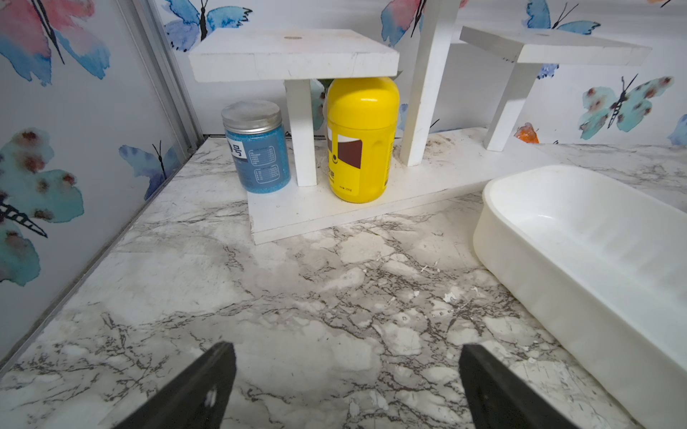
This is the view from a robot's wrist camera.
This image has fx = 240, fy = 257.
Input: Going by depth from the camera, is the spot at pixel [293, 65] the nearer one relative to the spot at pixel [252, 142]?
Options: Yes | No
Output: Yes
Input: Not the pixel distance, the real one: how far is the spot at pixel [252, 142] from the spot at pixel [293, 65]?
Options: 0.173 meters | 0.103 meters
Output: 0.103 meters
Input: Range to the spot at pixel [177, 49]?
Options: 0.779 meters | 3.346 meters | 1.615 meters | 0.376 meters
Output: 0.376 meters
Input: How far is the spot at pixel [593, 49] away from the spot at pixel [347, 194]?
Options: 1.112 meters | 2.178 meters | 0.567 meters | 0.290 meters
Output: 0.290 meters
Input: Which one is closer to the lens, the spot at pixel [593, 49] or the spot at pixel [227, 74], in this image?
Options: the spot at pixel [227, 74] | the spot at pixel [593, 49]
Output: the spot at pixel [227, 74]
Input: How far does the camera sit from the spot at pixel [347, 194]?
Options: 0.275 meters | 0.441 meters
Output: 0.275 meters
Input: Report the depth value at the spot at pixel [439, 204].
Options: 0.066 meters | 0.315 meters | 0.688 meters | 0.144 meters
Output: 0.315 meters
